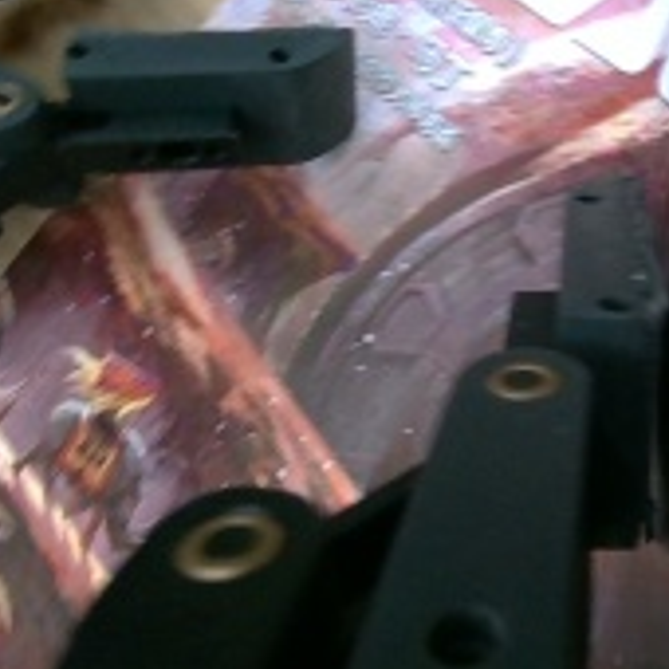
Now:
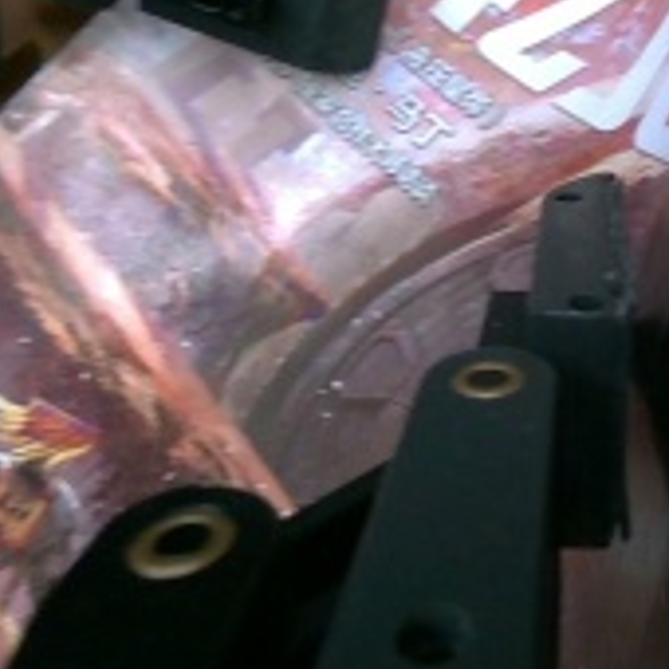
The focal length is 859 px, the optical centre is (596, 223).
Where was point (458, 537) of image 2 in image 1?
on the gripper
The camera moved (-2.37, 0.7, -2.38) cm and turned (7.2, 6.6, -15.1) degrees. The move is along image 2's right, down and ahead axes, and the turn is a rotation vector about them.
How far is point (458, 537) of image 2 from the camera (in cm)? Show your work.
Match in image 1: it moves with the camera, so can't triangulate
Depth ≈ 5.2 cm
